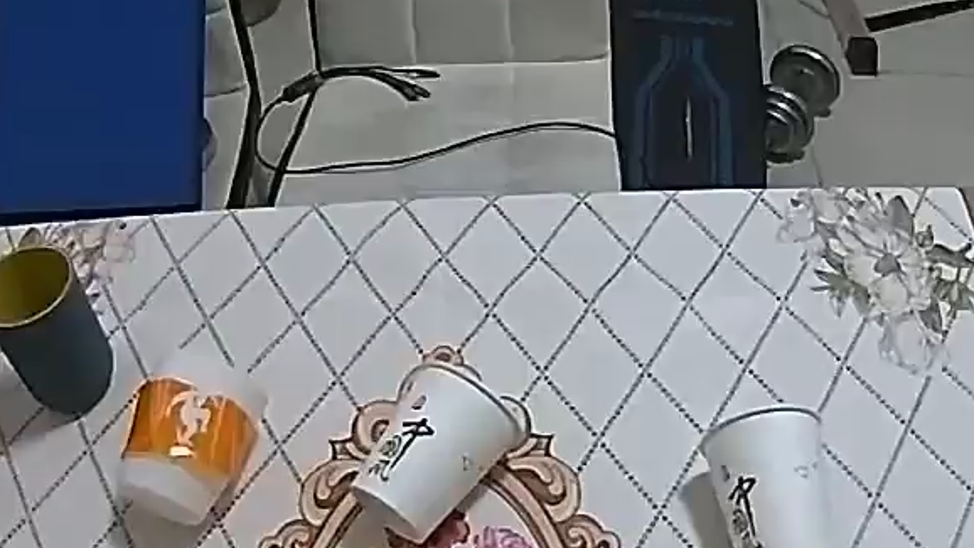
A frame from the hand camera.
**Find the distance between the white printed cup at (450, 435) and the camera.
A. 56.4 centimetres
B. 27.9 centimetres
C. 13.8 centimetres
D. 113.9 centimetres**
A

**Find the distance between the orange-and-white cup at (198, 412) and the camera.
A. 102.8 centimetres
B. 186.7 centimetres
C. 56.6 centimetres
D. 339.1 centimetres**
C

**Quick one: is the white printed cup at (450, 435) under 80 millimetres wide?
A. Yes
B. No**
A

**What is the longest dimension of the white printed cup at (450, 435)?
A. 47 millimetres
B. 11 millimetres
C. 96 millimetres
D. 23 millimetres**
C

